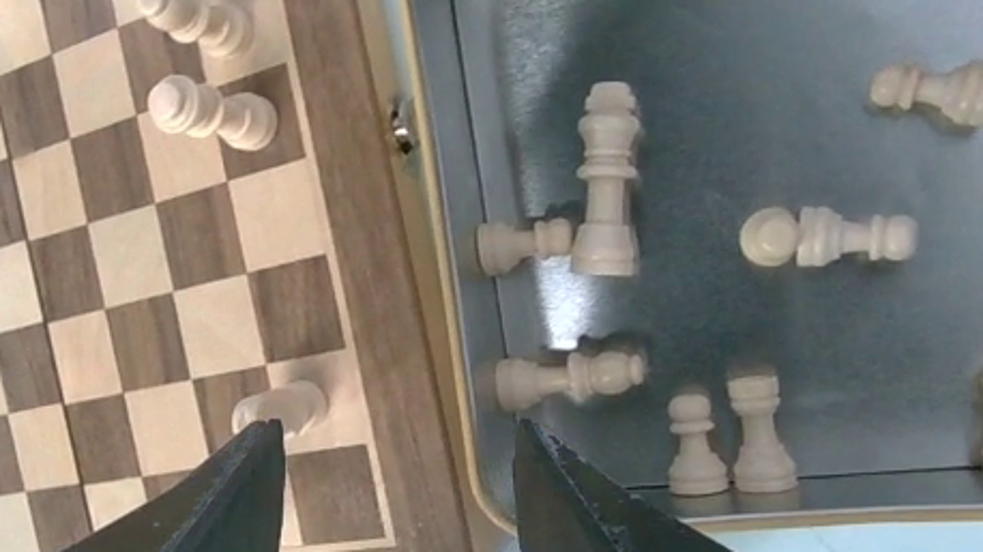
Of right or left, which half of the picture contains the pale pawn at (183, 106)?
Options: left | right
left
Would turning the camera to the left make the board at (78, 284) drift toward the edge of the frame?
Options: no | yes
no
